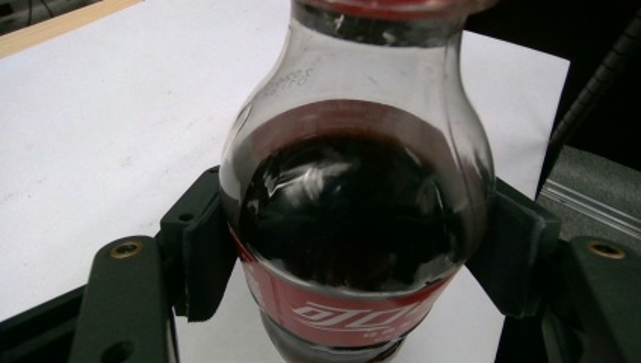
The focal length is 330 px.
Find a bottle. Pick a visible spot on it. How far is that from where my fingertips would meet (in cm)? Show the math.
Where the fingertips would meet: at (349, 187), depth ≈ 11.2 cm
Bottle: at (357, 171), depth ≈ 6.7 cm
Ahead = object depth - fingertip depth = 6.7 - 11.2 = -4.5 cm
Right of the fingertips ≈ -0.2 cm
Down from the fingertips ≈ -0.4 cm
Distance = sqrt(ahead^2 + right^2 + down^2) = sqrt((-4.5)^2 + (-0.2)^2 + (-0.4)^2) = 4.5 cm
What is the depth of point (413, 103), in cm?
6.4
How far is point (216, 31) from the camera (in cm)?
38.7
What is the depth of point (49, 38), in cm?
37.5
